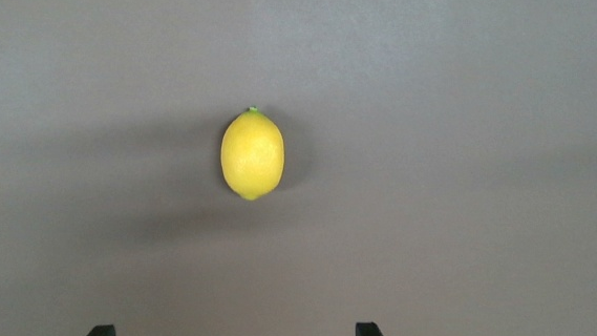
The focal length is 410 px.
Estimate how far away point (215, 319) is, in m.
0.500
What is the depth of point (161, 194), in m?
0.463
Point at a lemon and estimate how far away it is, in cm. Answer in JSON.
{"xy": [253, 145], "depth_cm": 39.1}
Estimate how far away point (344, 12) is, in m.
0.411
